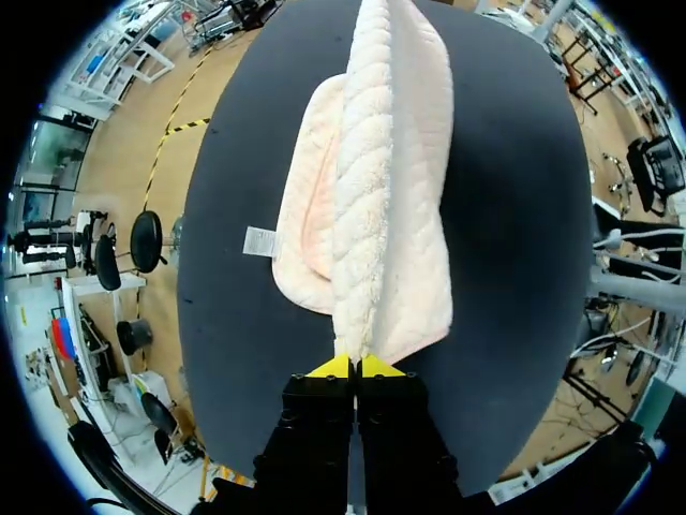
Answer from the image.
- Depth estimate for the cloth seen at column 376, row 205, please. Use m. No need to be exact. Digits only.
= 0.11
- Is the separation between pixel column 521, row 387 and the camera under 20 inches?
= Yep
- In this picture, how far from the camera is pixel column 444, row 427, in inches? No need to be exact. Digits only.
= 10
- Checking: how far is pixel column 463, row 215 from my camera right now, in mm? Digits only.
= 242
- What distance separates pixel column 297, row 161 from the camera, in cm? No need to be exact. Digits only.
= 25
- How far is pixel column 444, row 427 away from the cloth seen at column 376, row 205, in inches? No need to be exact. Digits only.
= 13
